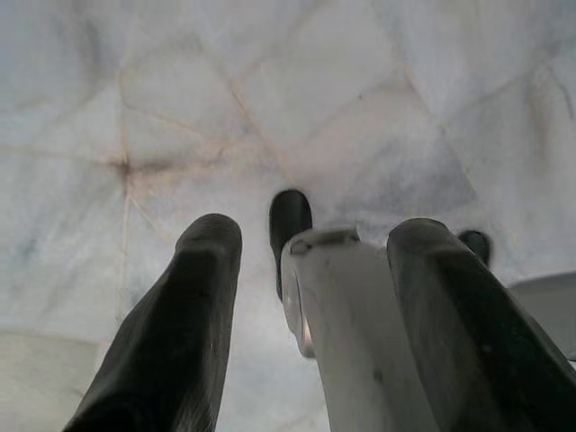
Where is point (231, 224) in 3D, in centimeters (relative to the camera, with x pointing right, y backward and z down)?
(-1.7, -10.3, 0.3)

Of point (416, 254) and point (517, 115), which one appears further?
point (517, 115)

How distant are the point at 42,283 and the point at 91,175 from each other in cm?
20.0

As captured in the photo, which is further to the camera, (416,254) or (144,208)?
(144,208)

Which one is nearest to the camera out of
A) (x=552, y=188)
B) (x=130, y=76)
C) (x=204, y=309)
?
(x=204, y=309)

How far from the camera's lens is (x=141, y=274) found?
61.9 cm

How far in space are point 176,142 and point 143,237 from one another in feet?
0.54

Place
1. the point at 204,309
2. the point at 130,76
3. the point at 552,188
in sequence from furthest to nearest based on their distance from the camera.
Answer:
the point at 552,188, the point at 130,76, the point at 204,309

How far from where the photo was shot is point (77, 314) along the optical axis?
621 millimetres

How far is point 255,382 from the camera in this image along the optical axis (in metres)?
0.66

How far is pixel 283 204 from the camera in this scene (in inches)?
23.71

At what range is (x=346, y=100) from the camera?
60.3 cm

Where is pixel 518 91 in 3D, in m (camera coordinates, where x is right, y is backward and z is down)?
(0.383, -0.621, -0.210)

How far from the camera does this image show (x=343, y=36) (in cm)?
59.0

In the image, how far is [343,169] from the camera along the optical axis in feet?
2.02

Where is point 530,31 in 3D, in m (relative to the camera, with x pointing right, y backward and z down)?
(0.395, -0.610, -0.305)

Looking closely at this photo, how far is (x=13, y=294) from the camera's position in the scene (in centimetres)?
61.3

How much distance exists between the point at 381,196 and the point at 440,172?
0.11m

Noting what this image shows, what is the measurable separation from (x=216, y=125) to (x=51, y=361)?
1.615 ft

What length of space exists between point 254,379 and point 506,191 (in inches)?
21.86

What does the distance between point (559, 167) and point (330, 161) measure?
408 mm

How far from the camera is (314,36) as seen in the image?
23.10 inches

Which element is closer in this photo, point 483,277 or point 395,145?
point 483,277
